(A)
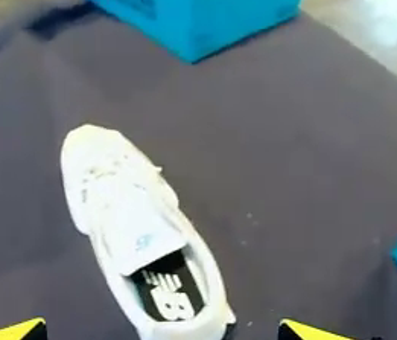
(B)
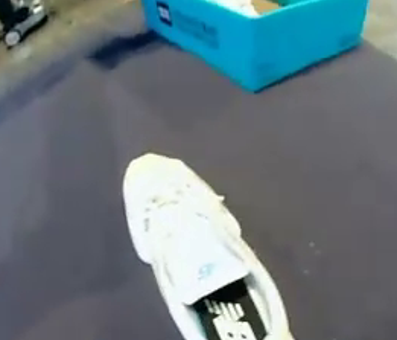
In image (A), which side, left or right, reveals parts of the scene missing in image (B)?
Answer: Right
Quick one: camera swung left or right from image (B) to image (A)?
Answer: Right
